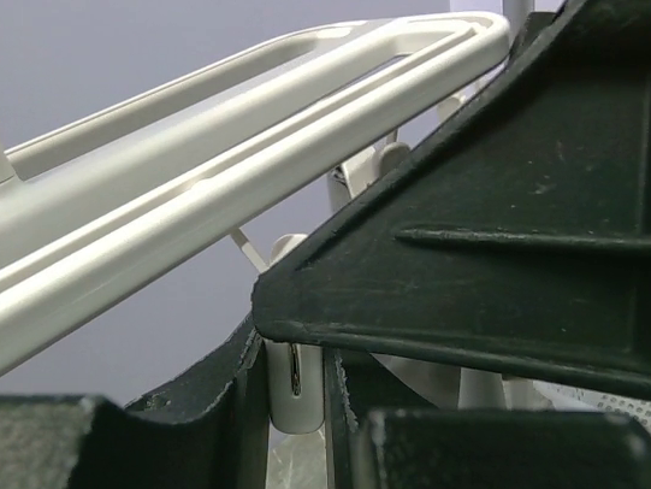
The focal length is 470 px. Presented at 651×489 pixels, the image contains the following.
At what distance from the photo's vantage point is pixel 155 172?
142mm

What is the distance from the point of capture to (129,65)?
42.2 cm

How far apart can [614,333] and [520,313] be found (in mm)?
14

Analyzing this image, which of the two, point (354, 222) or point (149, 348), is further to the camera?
point (149, 348)

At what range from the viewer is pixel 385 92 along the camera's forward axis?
14.0 centimetres

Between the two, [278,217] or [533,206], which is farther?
[278,217]

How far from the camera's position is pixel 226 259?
0.530m

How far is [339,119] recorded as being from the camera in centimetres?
12.9

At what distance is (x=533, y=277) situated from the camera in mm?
80

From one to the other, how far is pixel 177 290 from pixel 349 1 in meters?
0.387

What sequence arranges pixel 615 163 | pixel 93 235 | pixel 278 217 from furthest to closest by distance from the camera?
pixel 278 217, pixel 93 235, pixel 615 163

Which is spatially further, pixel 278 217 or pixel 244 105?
pixel 278 217

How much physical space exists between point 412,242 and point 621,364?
3.9 cm

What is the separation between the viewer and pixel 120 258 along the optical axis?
0.314ft

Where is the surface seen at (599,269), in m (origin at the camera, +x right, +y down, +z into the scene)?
(0.045, 0.004, 0.077)

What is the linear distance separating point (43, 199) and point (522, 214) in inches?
4.72

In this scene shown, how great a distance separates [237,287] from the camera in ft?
1.790

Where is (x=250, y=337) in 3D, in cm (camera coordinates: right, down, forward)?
(-1.8, 2.2, 11.0)

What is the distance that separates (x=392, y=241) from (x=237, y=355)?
0.137ft

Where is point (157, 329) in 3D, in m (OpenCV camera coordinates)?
(-0.177, 0.089, 0.489)

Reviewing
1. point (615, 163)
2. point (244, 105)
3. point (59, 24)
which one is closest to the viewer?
point (615, 163)

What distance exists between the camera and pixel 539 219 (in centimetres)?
8.0
